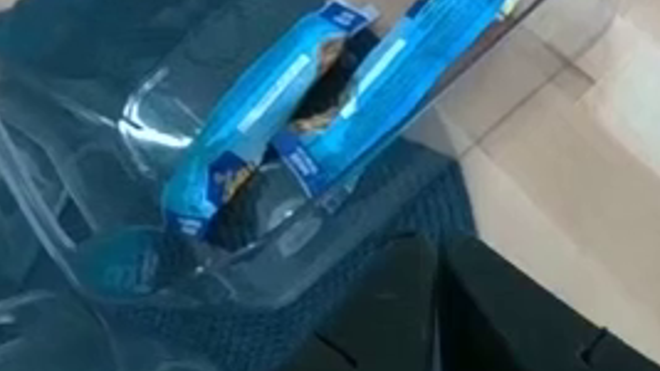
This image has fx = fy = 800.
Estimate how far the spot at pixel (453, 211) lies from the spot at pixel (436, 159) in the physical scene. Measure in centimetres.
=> 2.5 cm
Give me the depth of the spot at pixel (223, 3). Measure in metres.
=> 0.422 m
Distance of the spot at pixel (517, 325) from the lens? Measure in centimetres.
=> 7.8 cm
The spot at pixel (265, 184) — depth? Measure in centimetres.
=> 37.7 cm
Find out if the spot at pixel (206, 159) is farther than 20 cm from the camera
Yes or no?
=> yes
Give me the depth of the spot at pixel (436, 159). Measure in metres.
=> 0.357 m
